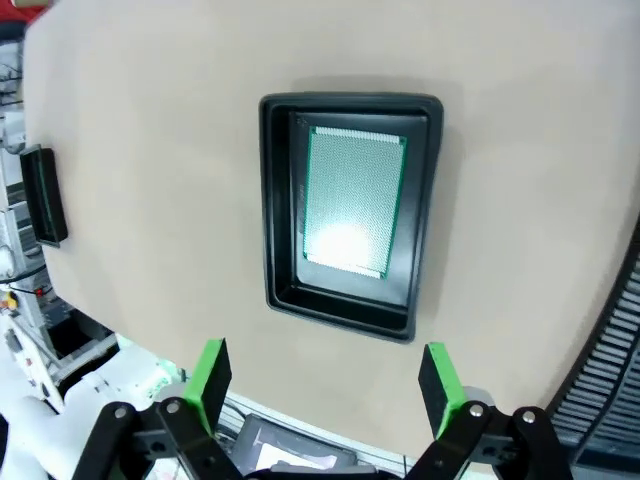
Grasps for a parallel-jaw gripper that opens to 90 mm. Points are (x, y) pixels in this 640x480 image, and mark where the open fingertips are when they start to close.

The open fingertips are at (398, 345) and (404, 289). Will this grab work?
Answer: No

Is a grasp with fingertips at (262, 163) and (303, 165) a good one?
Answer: Yes

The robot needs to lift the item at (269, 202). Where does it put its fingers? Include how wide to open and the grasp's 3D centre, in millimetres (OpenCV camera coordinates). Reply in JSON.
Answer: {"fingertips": [[257, 219], [311, 197]], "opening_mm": 61, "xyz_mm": [-34, -36, 313]}

